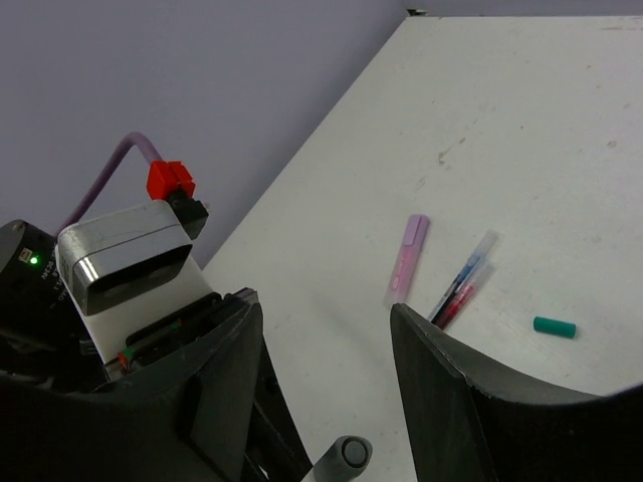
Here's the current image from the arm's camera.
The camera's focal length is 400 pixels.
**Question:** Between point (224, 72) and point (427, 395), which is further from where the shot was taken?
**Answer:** point (224, 72)

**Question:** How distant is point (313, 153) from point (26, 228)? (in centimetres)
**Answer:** ~53.4 cm

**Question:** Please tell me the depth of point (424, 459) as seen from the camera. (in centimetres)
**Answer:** ~10.6 cm

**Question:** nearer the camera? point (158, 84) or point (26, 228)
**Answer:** point (26, 228)

